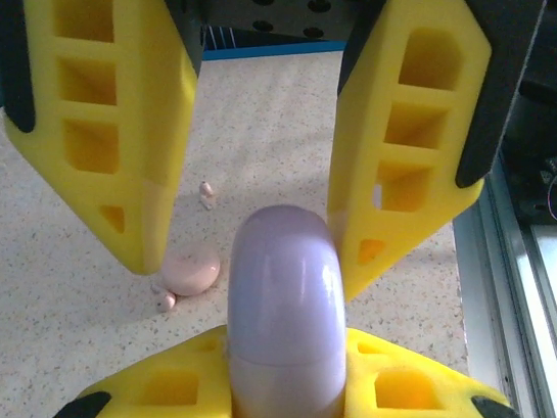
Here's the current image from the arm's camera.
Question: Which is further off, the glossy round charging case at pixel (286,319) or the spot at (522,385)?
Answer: spot at (522,385)

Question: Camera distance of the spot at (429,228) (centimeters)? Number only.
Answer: 7.8

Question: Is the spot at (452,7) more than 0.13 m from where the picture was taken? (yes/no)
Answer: No.

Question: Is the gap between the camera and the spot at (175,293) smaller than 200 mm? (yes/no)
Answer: No.

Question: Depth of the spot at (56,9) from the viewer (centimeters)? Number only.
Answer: 6.8

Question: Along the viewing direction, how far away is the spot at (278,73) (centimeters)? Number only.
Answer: 59.4

